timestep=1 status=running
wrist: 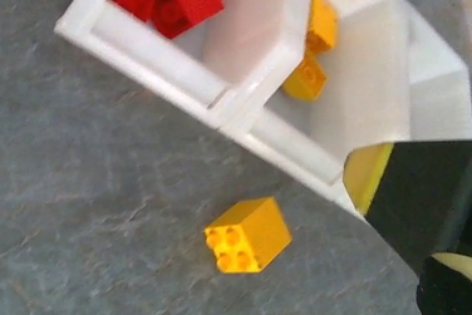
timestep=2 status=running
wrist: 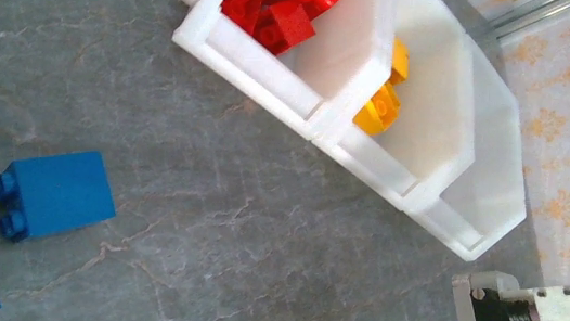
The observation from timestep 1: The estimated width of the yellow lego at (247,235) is 5.0 centimetres.
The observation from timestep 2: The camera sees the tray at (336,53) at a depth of 31.0 centimetres.
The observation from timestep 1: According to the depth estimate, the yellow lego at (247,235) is 29.7 centimetres from the camera.
